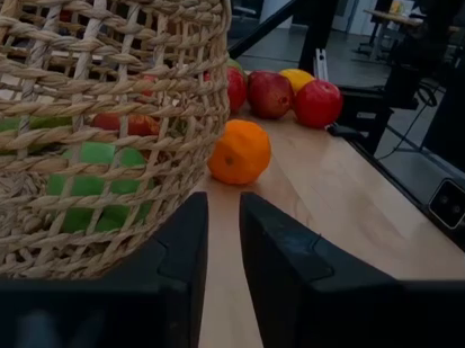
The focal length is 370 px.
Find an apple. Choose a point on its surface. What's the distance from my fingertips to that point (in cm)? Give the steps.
Where the fingertips would meet: pixel (230, 213), depth ≈ 11.0 cm
Apple: pixel (269, 87), depth ≈ 62.9 cm
Forward = object depth - fingertip depth = 62.9 - 11.0 = 51.9 cm
Right of the fingertips ≈ 11.6 cm
Down from the fingertips ≈ -12.6 cm
Distance = √(forward² + right² + down²) = √(51.9² + 11.6² + (-12.6)²) = 54.7 cm
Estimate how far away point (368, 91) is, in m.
0.769
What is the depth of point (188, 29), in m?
0.143
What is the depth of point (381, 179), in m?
0.487
